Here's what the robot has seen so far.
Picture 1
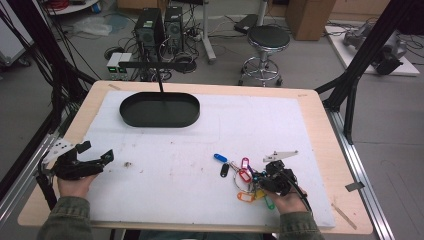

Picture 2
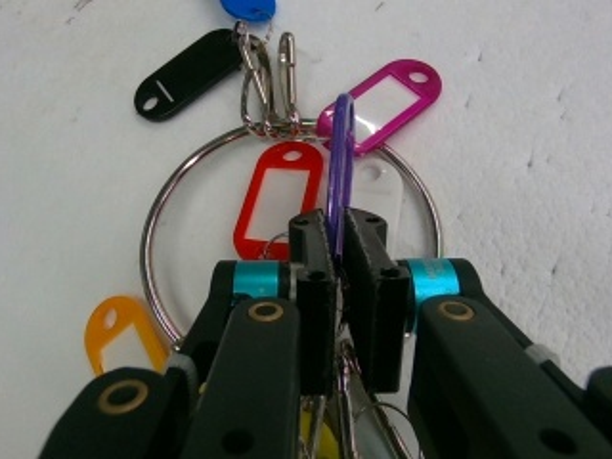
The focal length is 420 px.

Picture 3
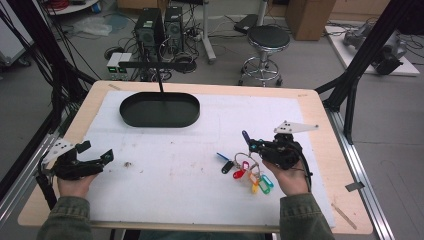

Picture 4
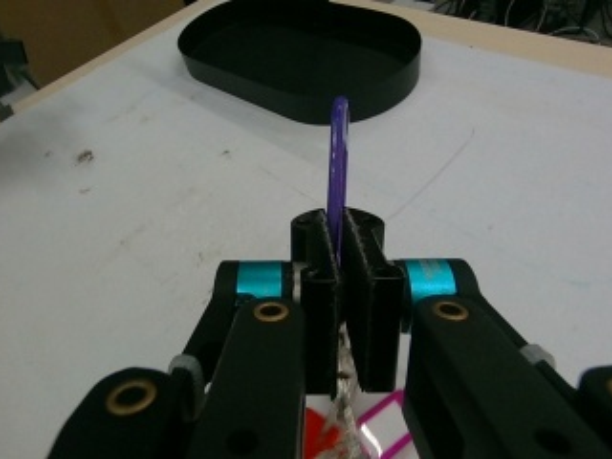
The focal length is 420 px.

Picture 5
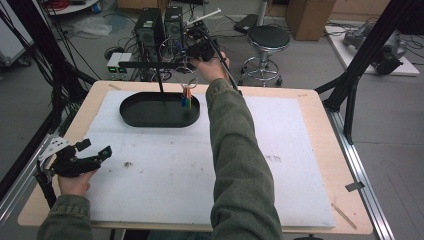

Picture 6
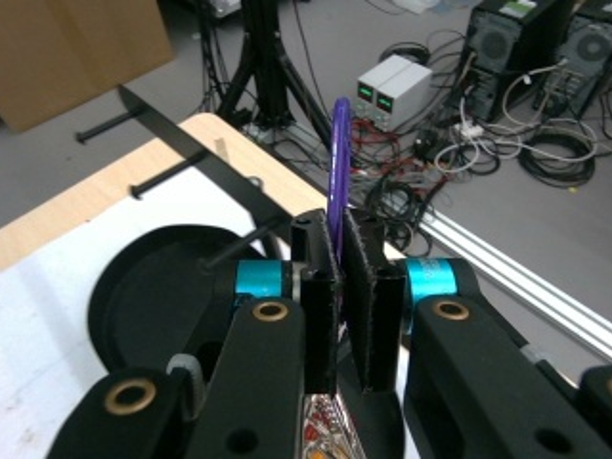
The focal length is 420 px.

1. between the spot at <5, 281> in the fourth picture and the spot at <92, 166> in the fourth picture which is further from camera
The spot at <92, 166> in the fourth picture.
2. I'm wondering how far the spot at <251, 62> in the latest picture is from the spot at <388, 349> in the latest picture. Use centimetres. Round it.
133 cm.
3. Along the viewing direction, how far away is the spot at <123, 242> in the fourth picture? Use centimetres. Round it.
32 cm.
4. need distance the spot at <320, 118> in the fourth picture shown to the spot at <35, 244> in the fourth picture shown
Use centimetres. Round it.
27 cm.
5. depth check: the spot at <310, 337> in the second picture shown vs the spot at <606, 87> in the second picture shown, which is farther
The spot at <606, 87> in the second picture shown.
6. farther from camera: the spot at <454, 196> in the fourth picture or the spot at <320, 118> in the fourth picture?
The spot at <320, 118> in the fourth picture.
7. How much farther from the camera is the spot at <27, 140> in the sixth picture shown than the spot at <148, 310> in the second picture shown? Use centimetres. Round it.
139 cm.
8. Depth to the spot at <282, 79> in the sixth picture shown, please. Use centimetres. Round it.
134 cm.
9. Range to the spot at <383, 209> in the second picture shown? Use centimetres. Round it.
13 cm.
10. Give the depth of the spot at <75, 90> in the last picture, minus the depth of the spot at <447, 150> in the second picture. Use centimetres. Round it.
147 cm.
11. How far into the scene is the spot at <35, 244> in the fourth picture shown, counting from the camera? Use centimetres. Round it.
34 cm.
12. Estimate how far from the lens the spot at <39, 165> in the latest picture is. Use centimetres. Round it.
142 cm.
